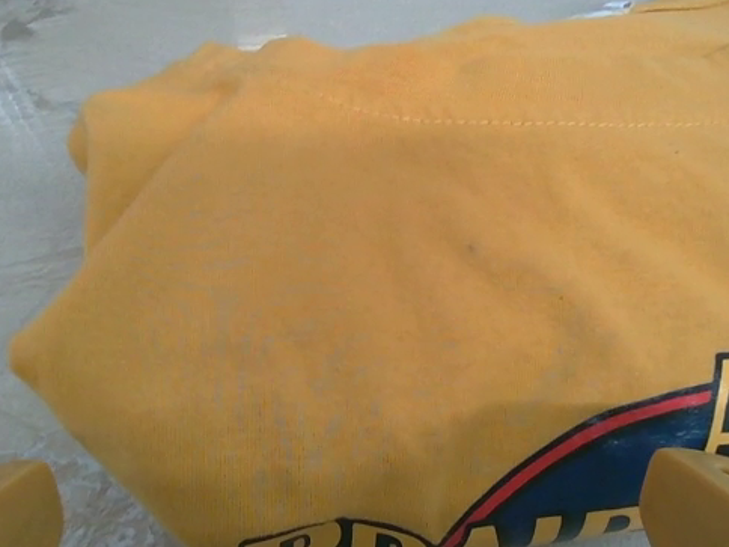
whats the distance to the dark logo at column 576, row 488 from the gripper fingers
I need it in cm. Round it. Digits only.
5
